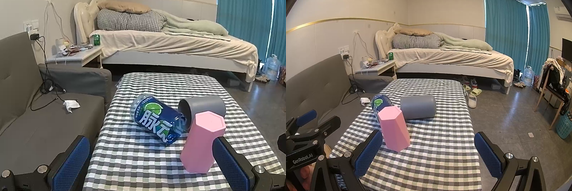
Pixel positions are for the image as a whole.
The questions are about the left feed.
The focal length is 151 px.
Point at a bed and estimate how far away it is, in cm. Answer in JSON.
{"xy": [175, 41], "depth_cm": 147.6}
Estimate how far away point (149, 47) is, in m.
1.513
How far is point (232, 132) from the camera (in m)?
0.316
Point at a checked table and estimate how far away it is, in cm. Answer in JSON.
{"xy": [151, 183], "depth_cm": 21.1}
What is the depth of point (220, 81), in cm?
182.1
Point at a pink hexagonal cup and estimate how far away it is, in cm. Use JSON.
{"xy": [201, 142], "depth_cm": 20.5}
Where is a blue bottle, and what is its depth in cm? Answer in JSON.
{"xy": [157, 119], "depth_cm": 27.8}
